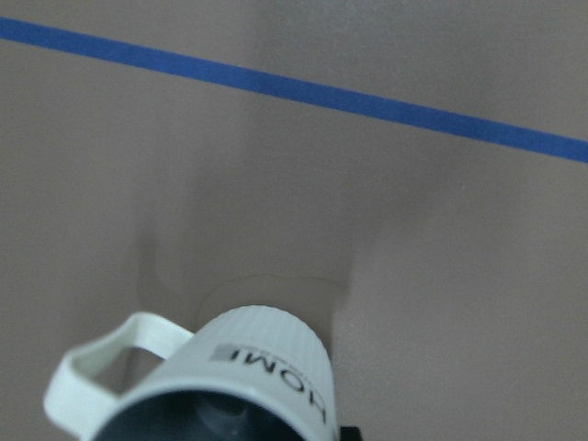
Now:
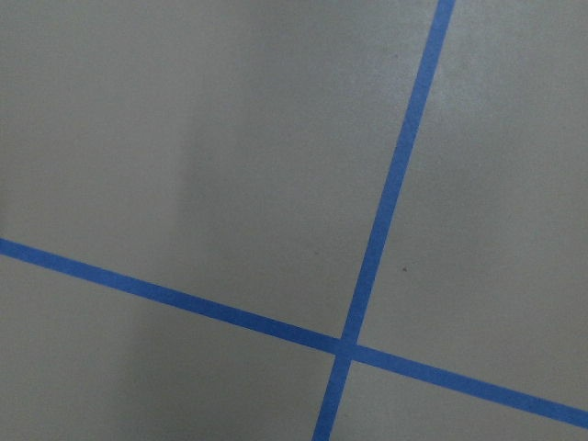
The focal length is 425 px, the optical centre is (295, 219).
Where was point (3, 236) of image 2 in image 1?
out of view
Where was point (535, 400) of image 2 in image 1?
[109, 44]
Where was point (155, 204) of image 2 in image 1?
out of view
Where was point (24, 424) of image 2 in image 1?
out of view
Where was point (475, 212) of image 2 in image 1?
out of view
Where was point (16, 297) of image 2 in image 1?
out of view
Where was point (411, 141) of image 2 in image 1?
out of view
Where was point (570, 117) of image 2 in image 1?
out of view
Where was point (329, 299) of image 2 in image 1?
out of view
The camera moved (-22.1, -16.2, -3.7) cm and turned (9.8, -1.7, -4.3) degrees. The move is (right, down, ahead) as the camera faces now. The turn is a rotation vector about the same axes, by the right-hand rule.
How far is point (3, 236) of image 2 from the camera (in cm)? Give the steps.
Match in image 1: out of view, so can't triangulate
Depth by eye ~ 27.6 cm
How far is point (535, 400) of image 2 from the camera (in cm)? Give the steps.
Match in image 1: (109, 44)
Lens distortion: small
With the camera's turn undone = (109, 44) rotated by (-9.8, 1.7, 4.3) degrees = (144, 114)
Parallax in x = 144 - 535 = -391 px
Pixels from centre = 144 - 295 = -151 px
Depth = (focal length * move right - pixels from centre * move ahead) / parallax = (425 * (-22.1) - (-151) * (-3.7)) / (-391) = (-9392.5 - 558.7) / (-391) = -9951.2 / (-391) = 25.5 cm
